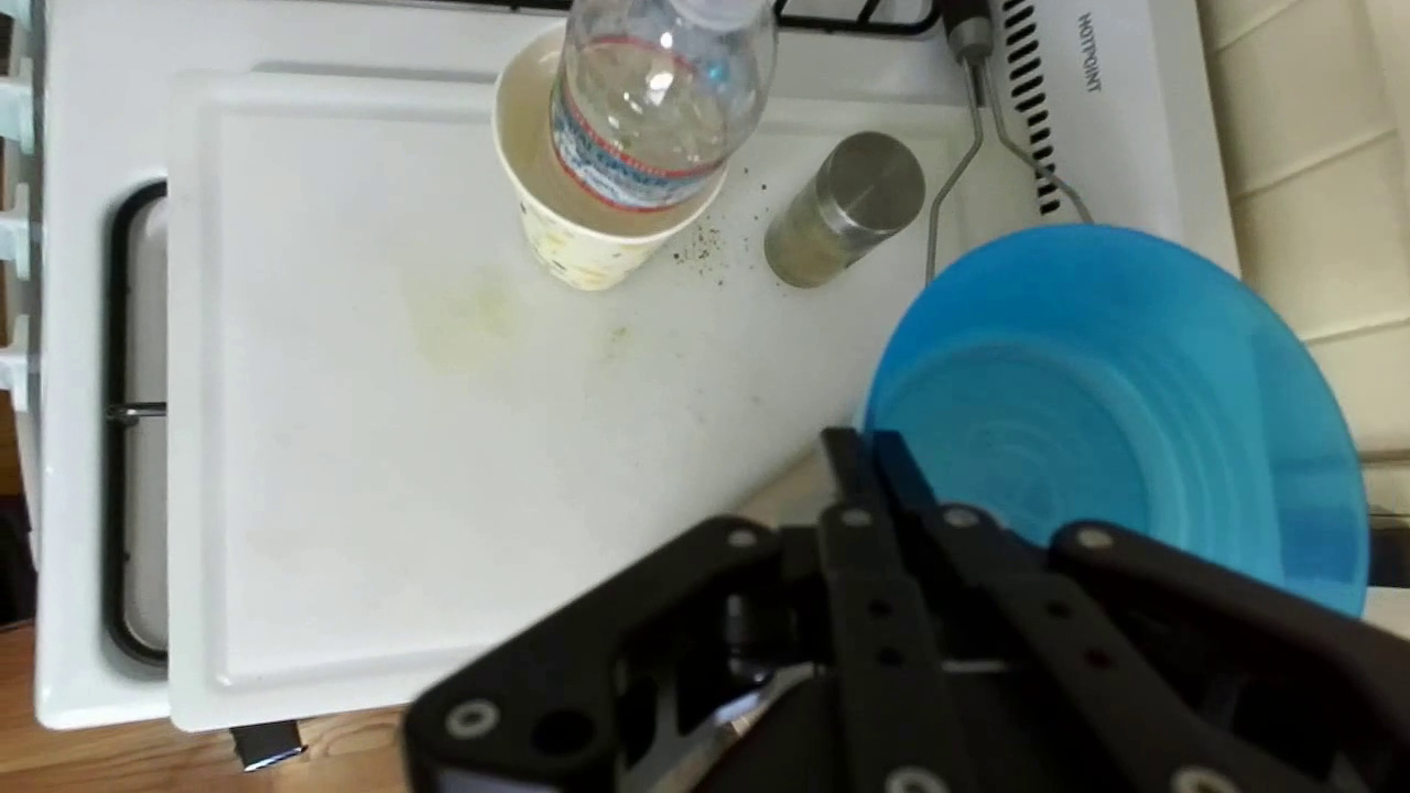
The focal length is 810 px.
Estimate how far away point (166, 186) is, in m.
0.35
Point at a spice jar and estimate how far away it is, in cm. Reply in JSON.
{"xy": [842, 208], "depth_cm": 33.3}
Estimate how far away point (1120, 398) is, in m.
0.21
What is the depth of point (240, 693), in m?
0.34
